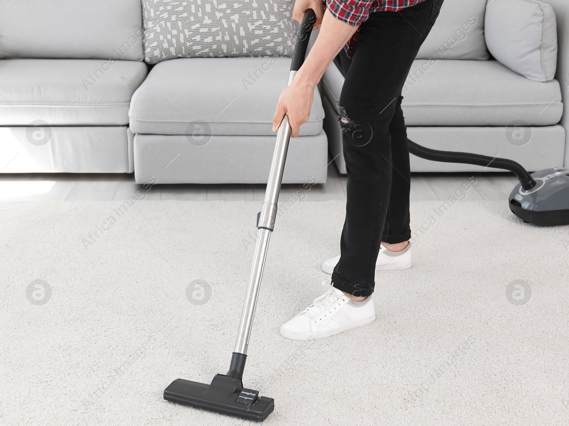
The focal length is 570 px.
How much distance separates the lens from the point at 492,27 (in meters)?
2.61

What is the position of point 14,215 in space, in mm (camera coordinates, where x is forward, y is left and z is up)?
(2032, 968, -10)

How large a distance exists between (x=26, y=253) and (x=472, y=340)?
1.33 m

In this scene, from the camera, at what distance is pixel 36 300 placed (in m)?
1.53

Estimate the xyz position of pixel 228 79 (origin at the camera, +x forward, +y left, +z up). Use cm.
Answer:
(223, 22, 52)

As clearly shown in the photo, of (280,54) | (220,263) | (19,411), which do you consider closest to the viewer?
(19,411)

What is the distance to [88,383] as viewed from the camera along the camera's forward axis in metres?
1.21

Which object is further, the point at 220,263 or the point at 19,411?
the point at 220,263

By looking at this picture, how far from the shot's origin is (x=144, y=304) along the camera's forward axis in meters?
1.52

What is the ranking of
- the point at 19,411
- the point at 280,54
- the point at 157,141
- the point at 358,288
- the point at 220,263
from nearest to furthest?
the point at 19,411
the point at 358,288
the point at 220,263
the point at 157,141
the point at 280,54

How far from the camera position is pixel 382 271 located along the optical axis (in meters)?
1.71

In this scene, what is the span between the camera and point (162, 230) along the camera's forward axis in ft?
6.39

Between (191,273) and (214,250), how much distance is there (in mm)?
169

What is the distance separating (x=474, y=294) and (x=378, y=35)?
2.68 ft

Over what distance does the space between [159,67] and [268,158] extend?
2.28 ft

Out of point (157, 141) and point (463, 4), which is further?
point (463, 4)

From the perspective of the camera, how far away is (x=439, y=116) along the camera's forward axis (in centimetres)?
233

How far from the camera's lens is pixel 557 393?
1.21m

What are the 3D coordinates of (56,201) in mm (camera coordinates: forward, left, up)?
(2160, 870, 43)

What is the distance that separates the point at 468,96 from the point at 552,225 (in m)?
0.62

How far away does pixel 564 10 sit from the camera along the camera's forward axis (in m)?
2.35

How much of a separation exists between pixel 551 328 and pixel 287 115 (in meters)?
0.88

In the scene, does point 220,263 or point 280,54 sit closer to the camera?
point 220,263
